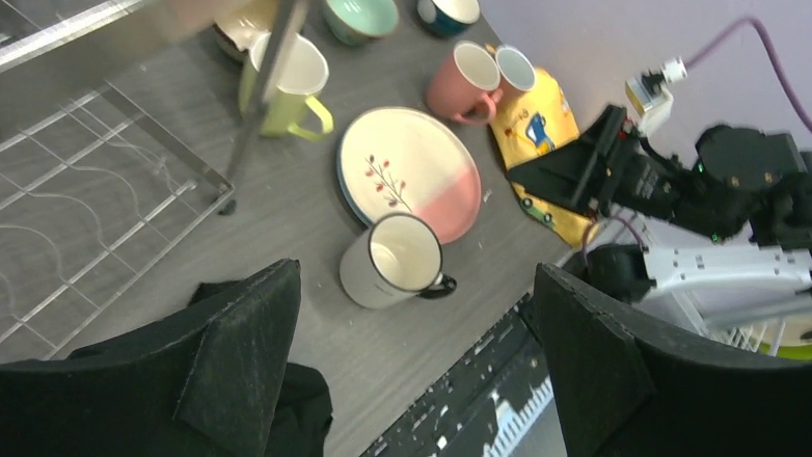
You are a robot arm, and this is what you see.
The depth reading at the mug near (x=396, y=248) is 51.6 cm.
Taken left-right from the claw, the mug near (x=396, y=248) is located 2.8 cm to the left.
